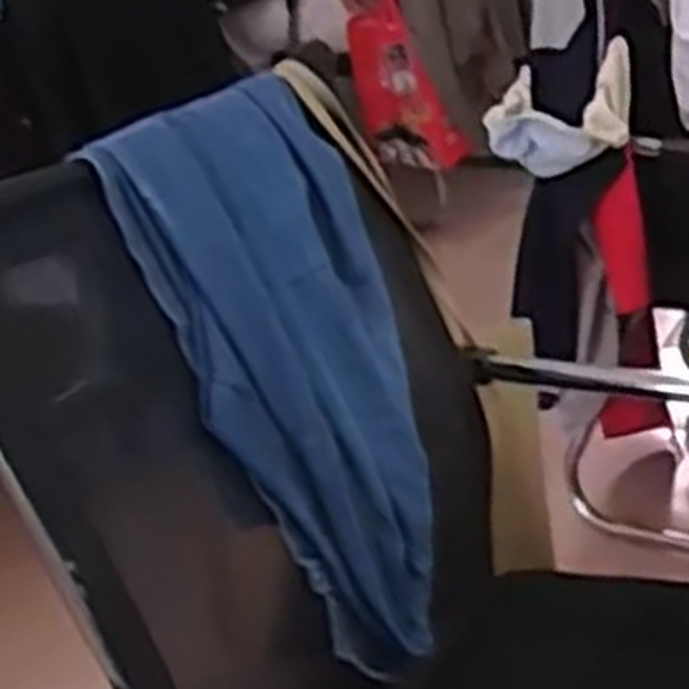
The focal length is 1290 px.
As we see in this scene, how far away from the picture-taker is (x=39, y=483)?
99.2cm

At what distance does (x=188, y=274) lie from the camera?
89.9 cm

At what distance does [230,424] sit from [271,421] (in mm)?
36

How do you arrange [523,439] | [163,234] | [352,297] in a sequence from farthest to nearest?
[523,439] → [352,297] → [163,234]

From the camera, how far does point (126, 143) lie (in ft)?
2.956

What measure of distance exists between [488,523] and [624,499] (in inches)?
45.99

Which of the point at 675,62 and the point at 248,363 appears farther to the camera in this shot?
the point at 675,62

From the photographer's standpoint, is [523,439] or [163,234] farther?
[523,439]

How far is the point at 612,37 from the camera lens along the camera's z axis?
1725mm

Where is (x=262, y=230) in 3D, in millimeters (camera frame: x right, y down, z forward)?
(-58, -83, 949)

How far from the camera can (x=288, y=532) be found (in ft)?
3.071

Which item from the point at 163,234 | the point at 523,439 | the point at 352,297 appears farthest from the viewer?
the point at 523,439

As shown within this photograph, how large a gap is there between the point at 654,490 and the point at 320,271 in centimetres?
145.1

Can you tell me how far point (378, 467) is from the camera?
977 millimetres

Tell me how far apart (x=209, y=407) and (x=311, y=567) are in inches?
5.62

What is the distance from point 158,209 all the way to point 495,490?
469 millimetres

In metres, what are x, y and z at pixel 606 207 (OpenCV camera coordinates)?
(0.366, -0.192, 1.777)

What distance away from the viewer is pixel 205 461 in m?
1.023

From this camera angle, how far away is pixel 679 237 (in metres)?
1.848

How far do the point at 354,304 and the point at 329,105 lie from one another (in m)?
0.185

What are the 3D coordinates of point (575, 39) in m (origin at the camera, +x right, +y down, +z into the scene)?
(0.311, -0.415, 1.716)

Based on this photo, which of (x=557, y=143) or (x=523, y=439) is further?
(x=557, y=143)

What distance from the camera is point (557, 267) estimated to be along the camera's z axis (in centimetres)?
186.3
